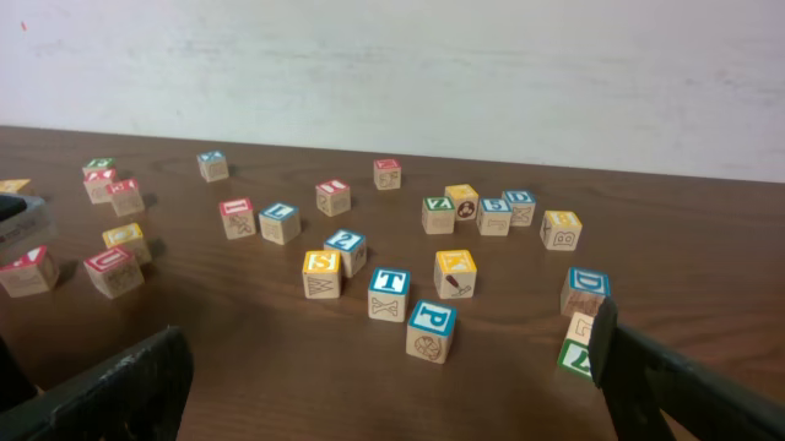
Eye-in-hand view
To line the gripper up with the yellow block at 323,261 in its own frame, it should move 2.3 inches left and 4.1 inches down.
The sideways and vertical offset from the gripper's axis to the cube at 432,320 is 1.2 inches right and 4.4 inches down.
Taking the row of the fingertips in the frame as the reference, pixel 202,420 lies below it.
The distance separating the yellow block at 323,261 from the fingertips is 10.1 inches.
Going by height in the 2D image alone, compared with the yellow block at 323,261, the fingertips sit lower.
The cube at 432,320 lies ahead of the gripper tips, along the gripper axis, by 6.2 inches.
